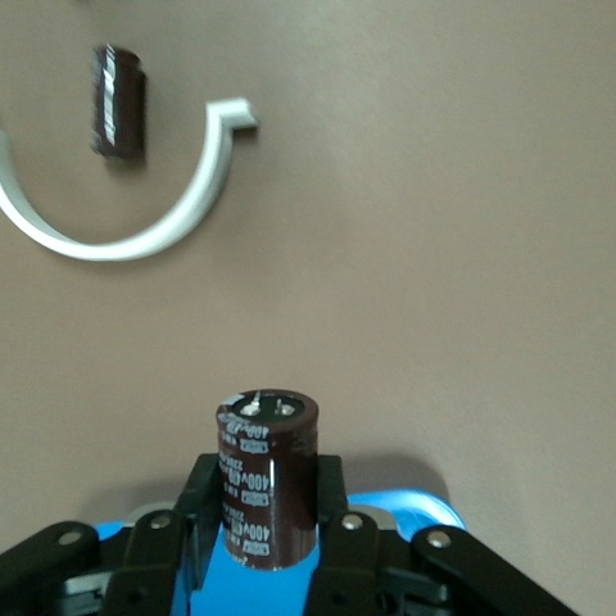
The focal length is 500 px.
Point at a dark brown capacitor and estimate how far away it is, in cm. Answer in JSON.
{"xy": [268, 462], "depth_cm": 13.6}
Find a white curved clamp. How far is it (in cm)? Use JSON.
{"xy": [98, 252], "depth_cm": 31.6}
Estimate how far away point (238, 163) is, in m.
0.327
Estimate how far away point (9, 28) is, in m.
0.336
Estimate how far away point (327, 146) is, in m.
0.320
